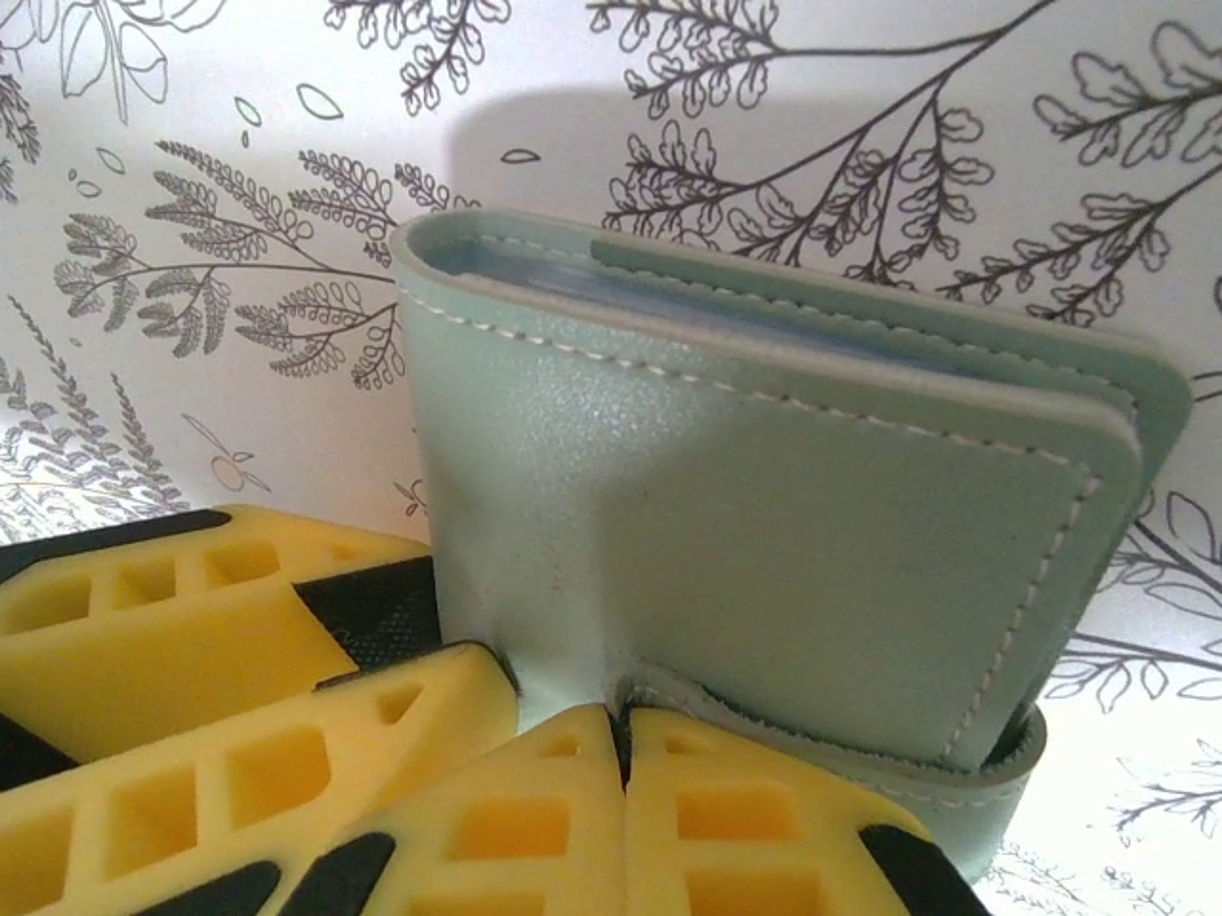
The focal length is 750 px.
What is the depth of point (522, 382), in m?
0.07
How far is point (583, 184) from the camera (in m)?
0.08
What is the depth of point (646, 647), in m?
0.08
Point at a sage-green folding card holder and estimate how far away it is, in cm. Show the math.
Position in the image: (808, 510)
Opposite edges: (409, 369), (1077, 615)
Span in the image = √((1077 - 409)² + (615 - 369)²) = 712 px
Physical span ≈ 6.8 cm
Distance = focal length × physical span / span in the image = 750 × 6.8 / 712 = 7.2 cm
